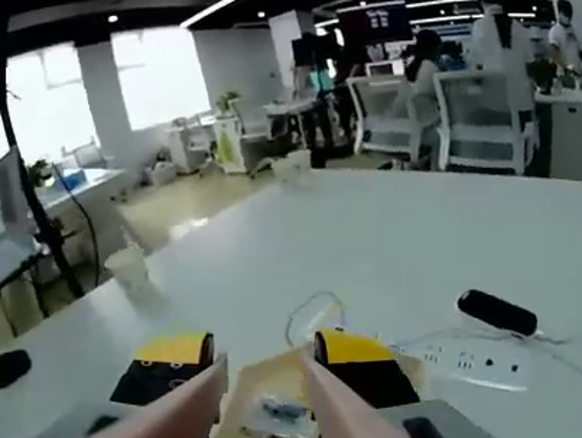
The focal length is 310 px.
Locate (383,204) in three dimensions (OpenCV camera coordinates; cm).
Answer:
(21.3, -3.0, 68.1)

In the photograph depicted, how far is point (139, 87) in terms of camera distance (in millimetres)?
4189

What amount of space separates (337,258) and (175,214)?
280.6 centimetres

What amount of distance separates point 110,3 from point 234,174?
2942 mm

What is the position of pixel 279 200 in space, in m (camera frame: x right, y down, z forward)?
(-0.031, -0.051, 0.832)

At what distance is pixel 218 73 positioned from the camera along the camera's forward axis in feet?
16.977

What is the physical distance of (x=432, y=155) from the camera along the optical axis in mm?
1767

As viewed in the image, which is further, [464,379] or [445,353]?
[445,353]

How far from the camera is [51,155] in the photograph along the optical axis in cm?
328.3

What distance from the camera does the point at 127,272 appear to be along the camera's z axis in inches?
18.88

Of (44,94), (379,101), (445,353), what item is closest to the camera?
(445,353)

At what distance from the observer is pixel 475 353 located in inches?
11.12

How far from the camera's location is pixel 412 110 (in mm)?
1663

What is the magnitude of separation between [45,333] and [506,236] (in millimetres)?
874

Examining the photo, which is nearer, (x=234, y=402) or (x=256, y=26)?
(x=234, y=402)

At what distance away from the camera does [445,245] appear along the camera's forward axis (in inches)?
19.20

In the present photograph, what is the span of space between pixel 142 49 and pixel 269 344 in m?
5.325

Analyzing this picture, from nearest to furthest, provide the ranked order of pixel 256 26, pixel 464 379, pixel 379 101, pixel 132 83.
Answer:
pixel 464 379
pixel 379 101
pixel 132 83
pixel 256 26

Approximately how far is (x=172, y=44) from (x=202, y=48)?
615 mm

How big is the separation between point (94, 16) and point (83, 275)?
3907 mm

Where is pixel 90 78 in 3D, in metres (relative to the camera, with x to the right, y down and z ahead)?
(-3.023, -2.080, 3.542)

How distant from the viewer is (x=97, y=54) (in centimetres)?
352.0

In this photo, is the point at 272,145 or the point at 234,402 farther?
the point at 272,145
